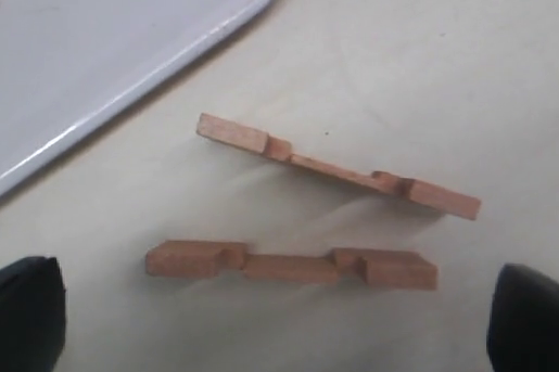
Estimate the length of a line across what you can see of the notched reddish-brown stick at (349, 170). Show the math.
Real size ~ 7.3 cm
Edges: (198, 123), (477, 211)
Size in pixels = sqrt((477 - 198)**2 + (211 - 123)**2) = 293 px
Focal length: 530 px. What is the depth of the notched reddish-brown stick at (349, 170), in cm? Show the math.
Distance from the camera = focal length * real size / size in pixels = 530 * 7.3 / 293 = 13.2 cm
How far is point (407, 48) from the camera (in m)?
0.157
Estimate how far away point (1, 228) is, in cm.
15.9
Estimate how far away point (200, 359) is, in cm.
15.9
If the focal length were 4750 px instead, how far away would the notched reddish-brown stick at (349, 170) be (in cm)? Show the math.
Distance from the camera = focal length * real size / size in pixels = 4750 * 7.3 / 293 = 118.3 cm
